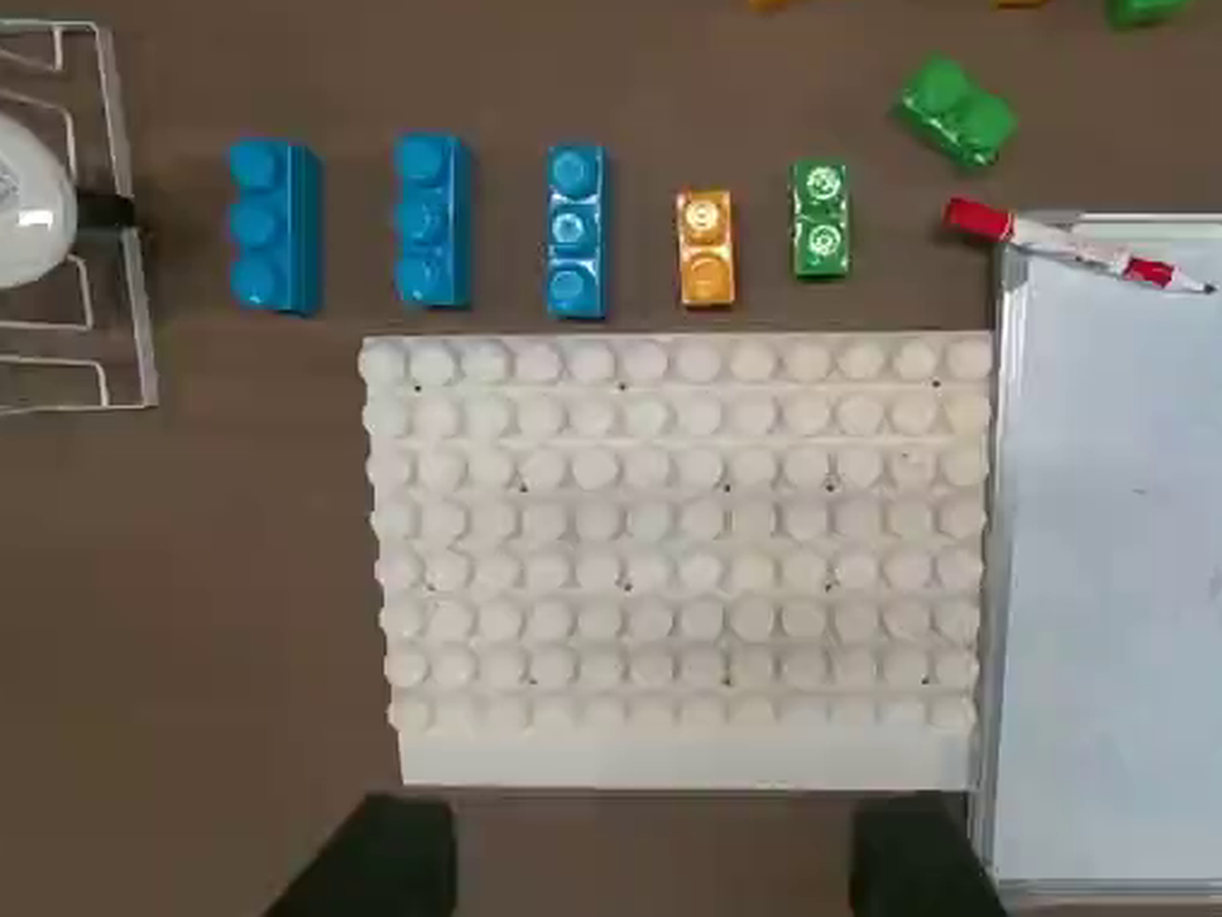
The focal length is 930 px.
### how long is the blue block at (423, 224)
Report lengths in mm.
92 mm.

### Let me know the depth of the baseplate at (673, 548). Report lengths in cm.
Close to 56.9 cm.

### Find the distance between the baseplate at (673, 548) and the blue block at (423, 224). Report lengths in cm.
Somewhere around 23.4 cm.

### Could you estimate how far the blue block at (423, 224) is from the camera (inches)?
It's about 20.3 in away.

